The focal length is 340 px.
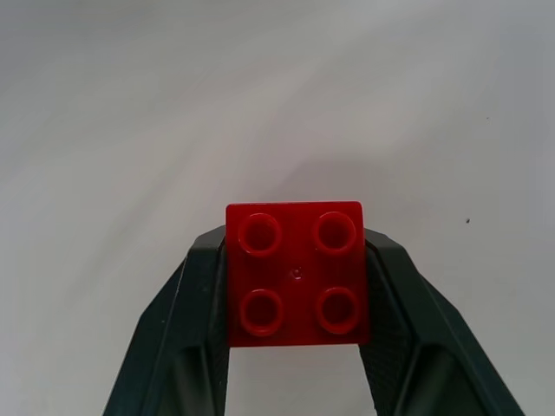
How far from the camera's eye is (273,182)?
0.403ft

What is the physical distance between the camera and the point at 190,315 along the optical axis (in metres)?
0.06

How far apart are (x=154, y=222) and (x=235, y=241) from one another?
0.06 metres

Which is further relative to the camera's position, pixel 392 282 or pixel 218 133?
pixel 218 133

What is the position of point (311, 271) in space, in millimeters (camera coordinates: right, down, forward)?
(9, 14, 76)

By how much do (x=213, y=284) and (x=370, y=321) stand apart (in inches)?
1.37

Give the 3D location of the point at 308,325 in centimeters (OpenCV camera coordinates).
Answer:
(0.8, 2.6, 7.5)

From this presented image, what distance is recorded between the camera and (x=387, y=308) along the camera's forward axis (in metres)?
0.07

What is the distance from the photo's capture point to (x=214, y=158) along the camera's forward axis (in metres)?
0.13

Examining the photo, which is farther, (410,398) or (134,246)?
(134,246)

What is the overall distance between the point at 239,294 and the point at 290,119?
0.08m

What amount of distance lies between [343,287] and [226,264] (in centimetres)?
2.6

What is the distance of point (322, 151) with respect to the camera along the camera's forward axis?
0.12 meters

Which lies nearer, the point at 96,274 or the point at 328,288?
the point at 328,288

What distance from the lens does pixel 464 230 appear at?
10.7 cm

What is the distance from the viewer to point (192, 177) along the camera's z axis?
0.13 m

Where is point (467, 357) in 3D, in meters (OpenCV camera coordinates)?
(0.033, 0.026, 0.058)

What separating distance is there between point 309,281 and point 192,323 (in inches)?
1.08

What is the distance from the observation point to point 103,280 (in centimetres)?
11.3

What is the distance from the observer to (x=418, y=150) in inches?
4.82

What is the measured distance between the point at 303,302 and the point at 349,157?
6.5 cm
